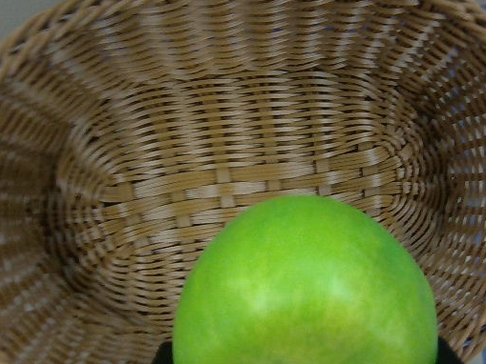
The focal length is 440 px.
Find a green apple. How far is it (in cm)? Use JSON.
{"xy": [303, 314], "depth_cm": 12.0}
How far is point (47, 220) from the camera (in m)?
0.277
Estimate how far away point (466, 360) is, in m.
0.260
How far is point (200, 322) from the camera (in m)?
0.128
